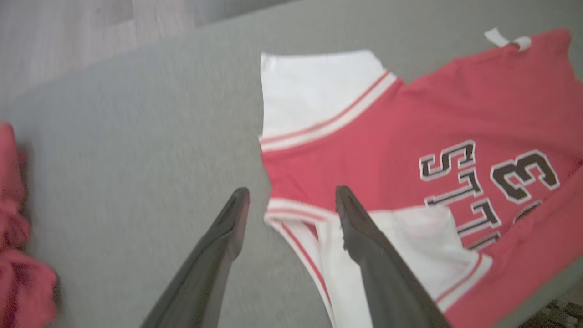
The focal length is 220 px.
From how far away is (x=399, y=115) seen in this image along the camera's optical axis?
9.04 inches

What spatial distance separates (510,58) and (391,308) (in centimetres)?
37.3

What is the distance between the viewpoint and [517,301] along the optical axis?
0.181 meters

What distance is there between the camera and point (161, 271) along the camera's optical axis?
0.184 metres

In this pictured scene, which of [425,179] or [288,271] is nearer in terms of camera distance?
[288,271]

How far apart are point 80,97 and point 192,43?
0.154m

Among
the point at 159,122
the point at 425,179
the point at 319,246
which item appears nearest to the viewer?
the point at 319,246

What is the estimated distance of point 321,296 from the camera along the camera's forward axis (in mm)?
179

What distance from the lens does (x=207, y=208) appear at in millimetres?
201

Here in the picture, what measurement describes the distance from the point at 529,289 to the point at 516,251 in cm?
3.4

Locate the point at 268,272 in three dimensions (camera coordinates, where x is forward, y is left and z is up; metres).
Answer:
(0.184, 0.018, -0.082)

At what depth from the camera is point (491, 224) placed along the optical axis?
200mm

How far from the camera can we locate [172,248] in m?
0.190

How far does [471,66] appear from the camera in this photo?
25.6 centimetres

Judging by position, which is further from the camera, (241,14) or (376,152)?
(241,14)

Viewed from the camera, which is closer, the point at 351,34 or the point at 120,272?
the point at 120,272

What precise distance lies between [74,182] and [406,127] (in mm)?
341

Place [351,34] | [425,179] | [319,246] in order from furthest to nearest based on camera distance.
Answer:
[351,34] > [425,179] > [319,246]

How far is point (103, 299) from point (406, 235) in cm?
25.7

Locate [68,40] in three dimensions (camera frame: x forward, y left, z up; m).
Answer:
(0.843, 0.903, 0.541)

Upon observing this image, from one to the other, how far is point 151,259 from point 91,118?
7.26 inches

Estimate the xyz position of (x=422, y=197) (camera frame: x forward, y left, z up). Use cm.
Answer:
(20.5, -12.3, -2.3)

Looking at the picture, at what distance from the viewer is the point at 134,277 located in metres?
0.182
